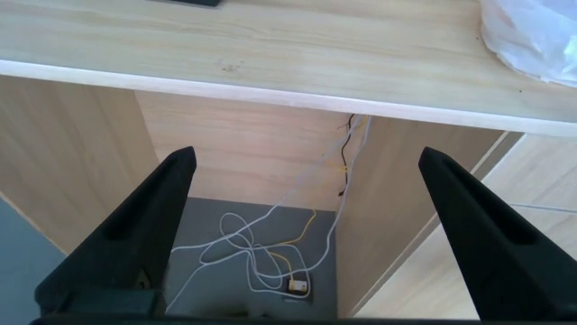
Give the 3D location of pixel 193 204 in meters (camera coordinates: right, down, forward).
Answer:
(-0.415, 0.152, 1.314)

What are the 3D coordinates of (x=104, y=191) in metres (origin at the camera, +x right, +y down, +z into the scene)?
(-0.511, 0.062, 0.836)

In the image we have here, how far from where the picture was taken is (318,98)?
1.032 feet

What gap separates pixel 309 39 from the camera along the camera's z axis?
15.51 inches

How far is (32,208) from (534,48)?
0.87m

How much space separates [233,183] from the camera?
4.048 feet

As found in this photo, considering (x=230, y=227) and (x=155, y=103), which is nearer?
(x=155, y=103)

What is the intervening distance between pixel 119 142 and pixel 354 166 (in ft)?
2.42

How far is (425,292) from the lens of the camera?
731 millimetres

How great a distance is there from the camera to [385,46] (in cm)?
40.2

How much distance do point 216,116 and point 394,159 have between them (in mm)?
563

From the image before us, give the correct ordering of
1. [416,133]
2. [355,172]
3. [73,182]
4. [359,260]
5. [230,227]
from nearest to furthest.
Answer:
[416,133]
[73,182]
[359,260]
[355,172]
[230,227]

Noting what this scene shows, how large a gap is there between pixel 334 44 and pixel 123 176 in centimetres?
78.6

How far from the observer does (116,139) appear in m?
0.85

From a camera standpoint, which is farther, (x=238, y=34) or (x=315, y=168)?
(x=315, y=168)

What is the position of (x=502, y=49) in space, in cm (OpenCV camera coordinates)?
(27.9, -15.8, 39.9)

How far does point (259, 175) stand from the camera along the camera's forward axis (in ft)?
3.88

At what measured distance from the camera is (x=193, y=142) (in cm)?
106.6

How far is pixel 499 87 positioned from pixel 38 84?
0.77 meters

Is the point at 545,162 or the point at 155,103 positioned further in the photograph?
the point at 155,103

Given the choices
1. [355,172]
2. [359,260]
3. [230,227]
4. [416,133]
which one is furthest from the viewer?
[230,227]

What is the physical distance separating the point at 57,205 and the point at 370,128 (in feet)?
2.68

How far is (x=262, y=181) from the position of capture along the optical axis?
1.21 metres
